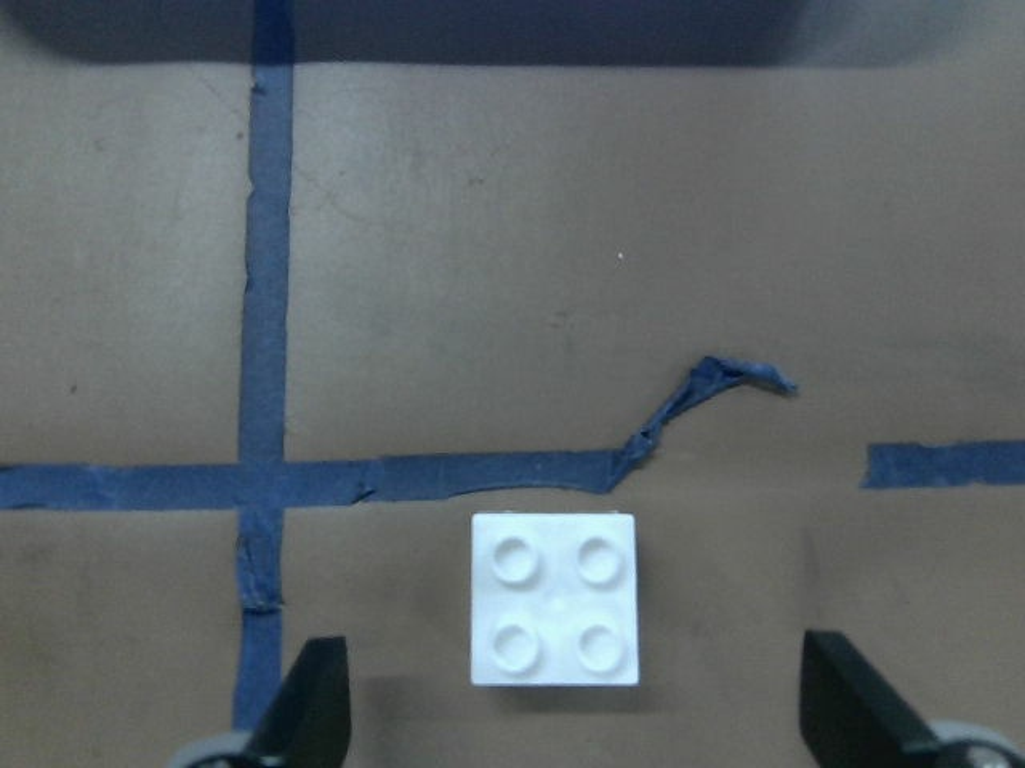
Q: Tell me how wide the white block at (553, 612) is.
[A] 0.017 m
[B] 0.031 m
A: [B] 0.031 m
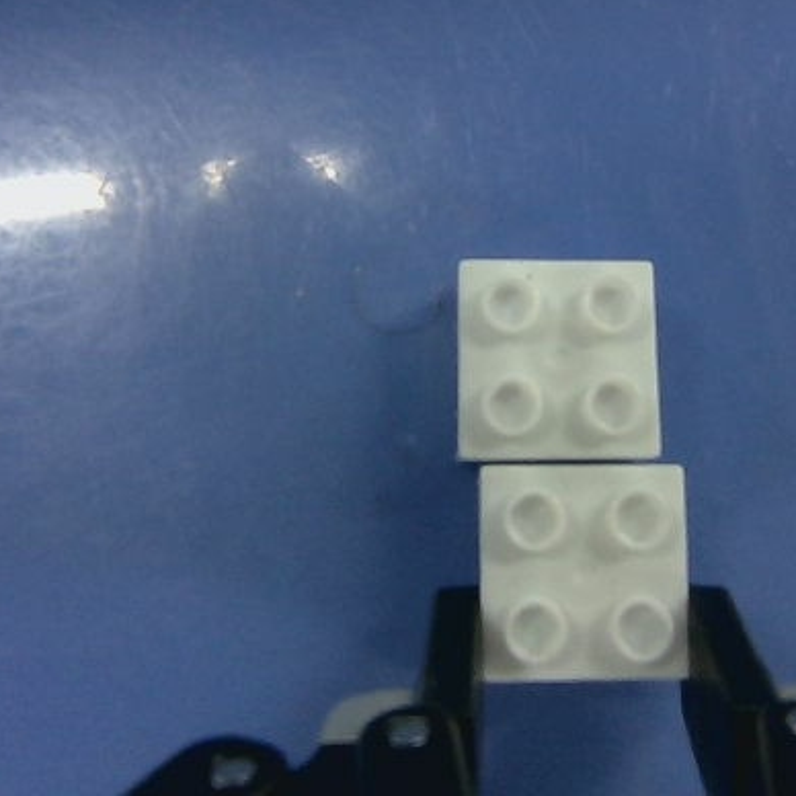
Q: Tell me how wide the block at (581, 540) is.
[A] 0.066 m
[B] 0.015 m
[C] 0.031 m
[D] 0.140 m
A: [C] 0.031 m
